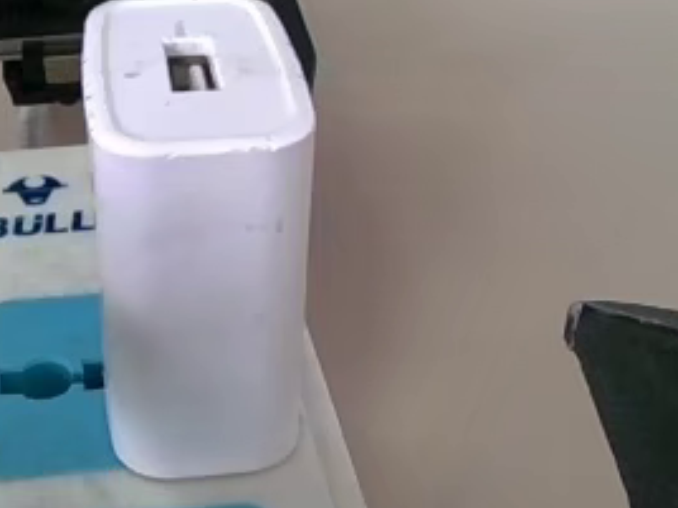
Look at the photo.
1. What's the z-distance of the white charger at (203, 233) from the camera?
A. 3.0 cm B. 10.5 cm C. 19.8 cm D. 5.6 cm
B.
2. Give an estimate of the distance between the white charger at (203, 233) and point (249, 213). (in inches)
0.2 in
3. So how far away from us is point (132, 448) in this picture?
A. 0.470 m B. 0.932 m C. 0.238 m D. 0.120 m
D.
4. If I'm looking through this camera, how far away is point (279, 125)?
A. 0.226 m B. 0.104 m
B.
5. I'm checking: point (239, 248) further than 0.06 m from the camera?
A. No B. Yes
B.
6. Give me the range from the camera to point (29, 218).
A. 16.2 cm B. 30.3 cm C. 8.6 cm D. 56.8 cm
A.
